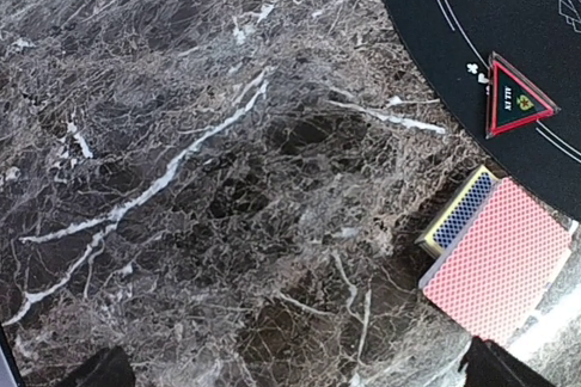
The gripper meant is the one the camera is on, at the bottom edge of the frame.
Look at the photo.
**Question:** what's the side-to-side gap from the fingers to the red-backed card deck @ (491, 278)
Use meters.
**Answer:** Right 0.116 meters

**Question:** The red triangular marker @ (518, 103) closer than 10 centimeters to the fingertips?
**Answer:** No

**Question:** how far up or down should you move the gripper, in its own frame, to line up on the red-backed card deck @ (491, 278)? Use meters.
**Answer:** Down 0.065 meters

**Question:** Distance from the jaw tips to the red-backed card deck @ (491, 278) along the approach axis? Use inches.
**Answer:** 4.1 inches

